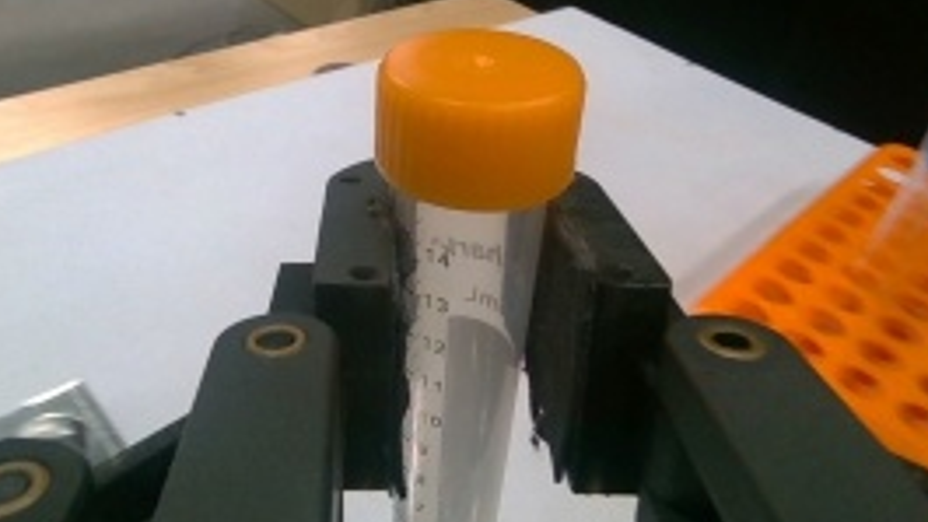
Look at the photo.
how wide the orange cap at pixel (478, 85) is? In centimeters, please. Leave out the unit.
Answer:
2.2
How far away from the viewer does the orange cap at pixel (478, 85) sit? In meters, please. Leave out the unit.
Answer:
0.083
